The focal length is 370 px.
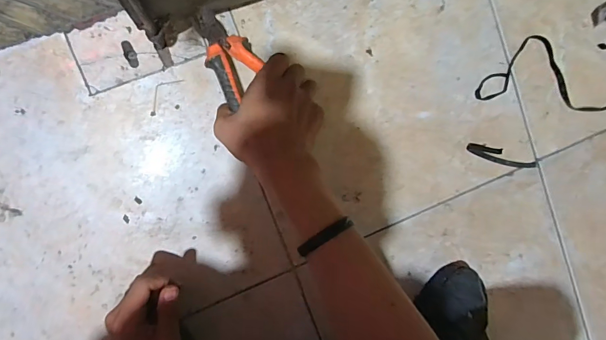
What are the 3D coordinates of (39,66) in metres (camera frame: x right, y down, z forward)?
(-0.318, -0.125, 0.405)

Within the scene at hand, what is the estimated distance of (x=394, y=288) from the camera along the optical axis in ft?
1.015

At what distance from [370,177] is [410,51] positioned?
18.1cm

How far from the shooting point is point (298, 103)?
370 millimetres

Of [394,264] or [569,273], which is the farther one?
[569,273]

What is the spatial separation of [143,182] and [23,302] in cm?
21.1

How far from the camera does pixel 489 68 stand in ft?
1.834

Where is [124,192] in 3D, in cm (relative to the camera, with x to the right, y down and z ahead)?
(-22.9, 2.9, 44.7)

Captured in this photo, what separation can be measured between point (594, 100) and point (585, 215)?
0.177 meters

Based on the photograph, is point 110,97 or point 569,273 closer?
point 110,97

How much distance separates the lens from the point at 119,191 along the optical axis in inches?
17.55

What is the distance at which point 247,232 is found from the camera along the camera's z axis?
0.497 m

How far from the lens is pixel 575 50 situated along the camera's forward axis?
577 millimetres

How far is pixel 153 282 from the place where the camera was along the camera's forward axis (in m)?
0.396

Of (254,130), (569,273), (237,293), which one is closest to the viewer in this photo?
(254,130)

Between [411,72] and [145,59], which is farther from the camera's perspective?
[411,72]

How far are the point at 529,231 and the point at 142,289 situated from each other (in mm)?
561

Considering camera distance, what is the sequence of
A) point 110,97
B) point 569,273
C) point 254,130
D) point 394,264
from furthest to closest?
point 569,273
point 394,264
point 110,97
point 254,130

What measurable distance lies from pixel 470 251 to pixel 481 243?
0.075 feet

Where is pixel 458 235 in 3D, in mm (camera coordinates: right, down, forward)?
(224, 95, 574)

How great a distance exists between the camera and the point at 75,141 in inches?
16.72

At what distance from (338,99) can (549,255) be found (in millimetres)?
411

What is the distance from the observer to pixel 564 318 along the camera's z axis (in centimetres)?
64.4
